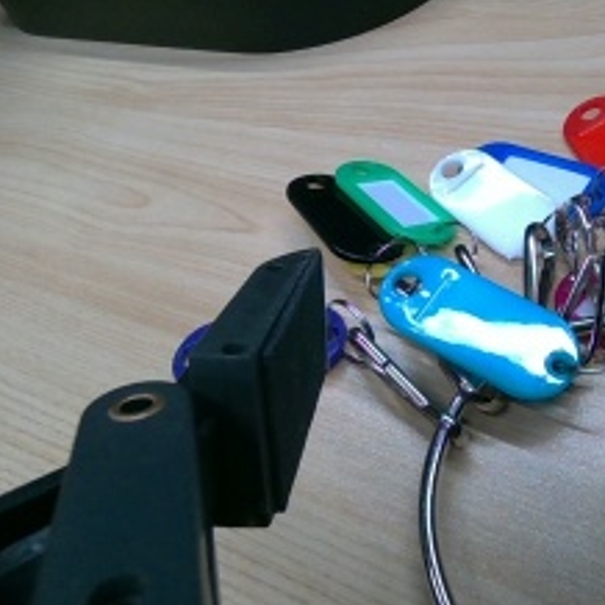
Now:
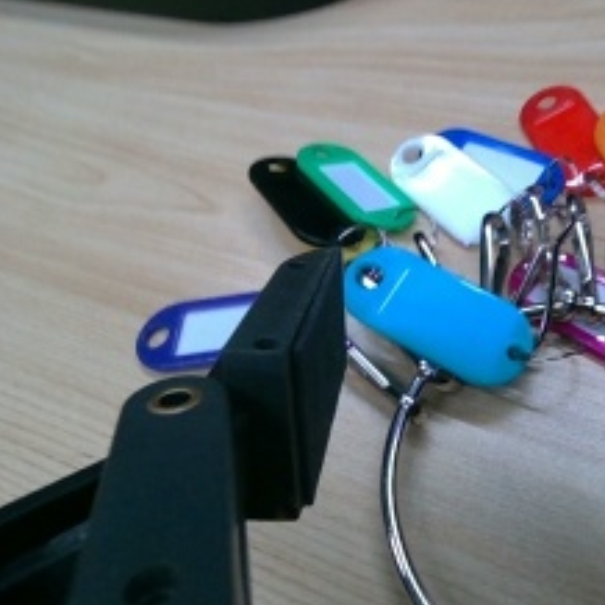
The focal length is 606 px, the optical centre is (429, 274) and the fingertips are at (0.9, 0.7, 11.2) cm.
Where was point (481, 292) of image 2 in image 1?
[523, 304]
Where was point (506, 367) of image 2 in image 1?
[549, 382]
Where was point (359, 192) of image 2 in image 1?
[397, 208]
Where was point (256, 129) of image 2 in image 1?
[297, 150]
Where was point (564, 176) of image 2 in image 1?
out of view
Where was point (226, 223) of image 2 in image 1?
[265, 242]
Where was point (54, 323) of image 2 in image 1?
[94, 343]
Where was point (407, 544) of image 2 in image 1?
[447, 577]
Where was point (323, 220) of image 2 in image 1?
[361, 236]
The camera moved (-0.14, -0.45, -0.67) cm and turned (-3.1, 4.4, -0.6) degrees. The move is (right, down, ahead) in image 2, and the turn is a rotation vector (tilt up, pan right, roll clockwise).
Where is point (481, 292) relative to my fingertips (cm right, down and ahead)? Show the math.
Match in image 1: (523, 304)
Lens distortion: small
With the camera's turn undone = (523, 304) rotated by (3.1, -4.4, 0.6) degrees = (476, 272)
Parallax in y = 272 - 292 = -20 px
Pixels from centre = 272 - 274 = -2 px
Depth = (focal length * move down - pixels from centre * move ahead) / parallax = (606 * (-0.45) - (-2) * (-0.67)) / (-20) = (-272.7 - 1.34) / (-20) = -274.04 / (-20) = 13.7 cm
Right of the camera = (x - centre x) * depth / focal length = (481 - 429) * 13.7 / 606 = 1.2 cm
Down from the camera = (y - centre y) * depth / focal length = (292 - 274) * 13.7 / 606 = 0.4 cm
From the fingertips = (right, down, depth) - fingertips = (1.2, 0.4, 13.7) - (0.9, 0.7, 11.2) = (0.3, -0.3, 2.5) cm
Between the fingers? no
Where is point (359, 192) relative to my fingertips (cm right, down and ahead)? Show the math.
Match in image 1: (397, 208)
Lens distortion: small
With the camera's turn undone = (397, 208) rotated by (3.1, -4.4, 0.6) degrees = (351, 173)
Parallax in y = 173 - 192 = -19 px
Pixels from centre = 173 - 274 = -101 px
Depth = (focal length * move down - pixels from centre * move ahead) / parallax = (606 * (-0.45) - (-101) * (-0.67)) / (-19) = (-272.7 - 67.67) / (-19) = -340.37 / (-19) = 17.9 cm
Right of the camera = (x - centre x) * depth / focal length = (359 - 429) * 17.9 / 606 = -2.1 cm
Down from the camera = (y - centre y) * depth / focal length = (192 - 274) * 17.9 / 606 = -2.4 cm
From the fingertips = (right, down, depth) - fingertips = (-2.1, -2.4, 17.9) - (0.9, 0.7, 11.2) = (-3.0, -3.1, 6.7) cm
Between the fingers? no
